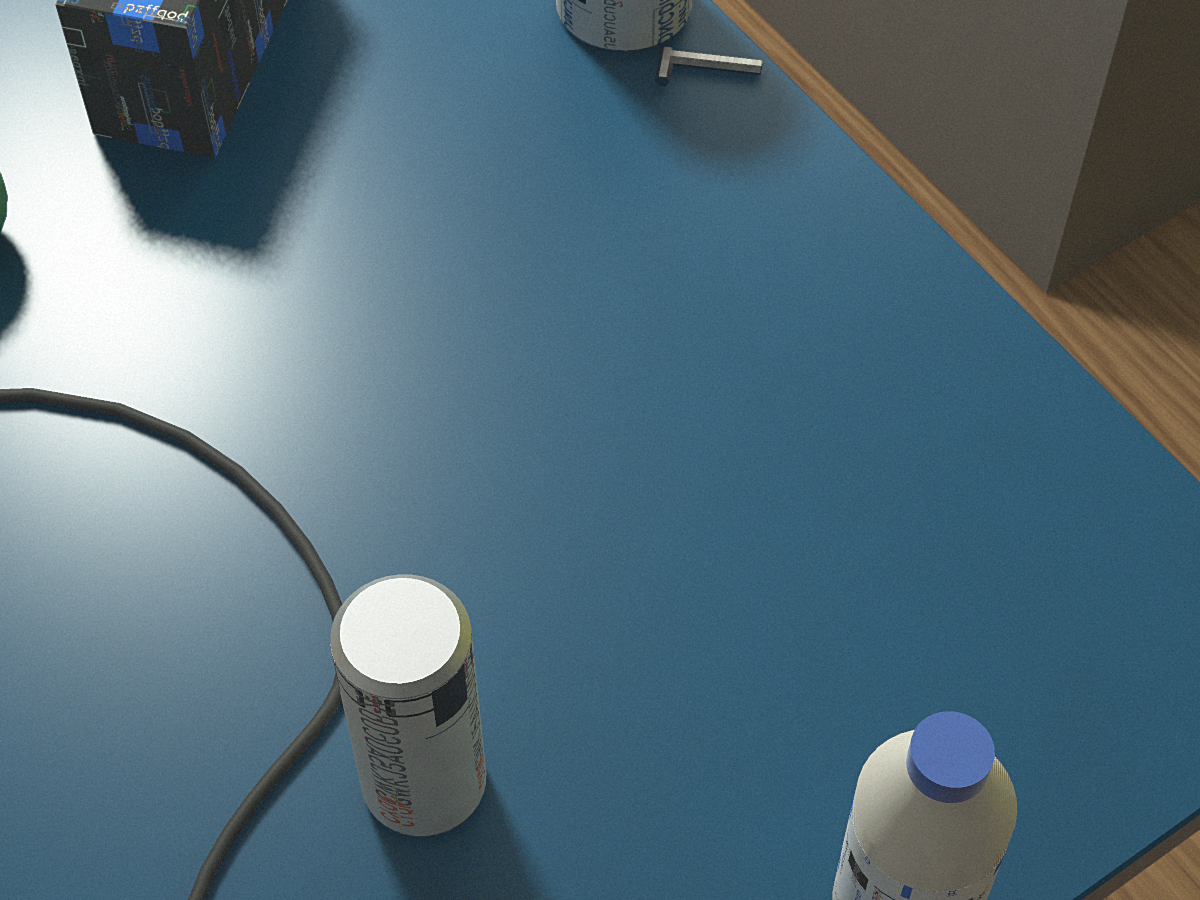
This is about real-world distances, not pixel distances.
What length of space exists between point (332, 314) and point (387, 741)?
0.296 metres

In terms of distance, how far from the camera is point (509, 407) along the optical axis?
1.025 metres

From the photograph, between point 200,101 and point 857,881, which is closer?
point 857,881

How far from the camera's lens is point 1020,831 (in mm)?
904

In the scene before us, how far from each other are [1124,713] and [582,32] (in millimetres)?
464

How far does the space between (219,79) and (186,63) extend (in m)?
0.040

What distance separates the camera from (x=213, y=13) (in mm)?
1066

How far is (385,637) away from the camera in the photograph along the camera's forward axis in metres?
0.803

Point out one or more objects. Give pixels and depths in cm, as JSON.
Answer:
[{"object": "bottle", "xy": [928, 816], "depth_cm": 77.6}, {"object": "can", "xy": [411, 702], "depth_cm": 79.8}]

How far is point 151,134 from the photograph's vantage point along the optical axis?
1.108 meters

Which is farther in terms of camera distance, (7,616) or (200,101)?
(200,101)

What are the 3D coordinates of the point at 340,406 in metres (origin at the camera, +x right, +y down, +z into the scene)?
(-0.124, -0.021, 1.025)

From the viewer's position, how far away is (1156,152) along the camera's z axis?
2034mm

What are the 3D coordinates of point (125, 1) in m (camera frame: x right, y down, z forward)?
(-0.230, -0.218, 1.043)

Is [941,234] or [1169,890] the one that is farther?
[1169,890]

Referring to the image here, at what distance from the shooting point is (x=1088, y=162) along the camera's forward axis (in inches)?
77.22

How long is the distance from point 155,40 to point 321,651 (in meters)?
0.318

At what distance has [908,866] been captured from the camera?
78.7cm
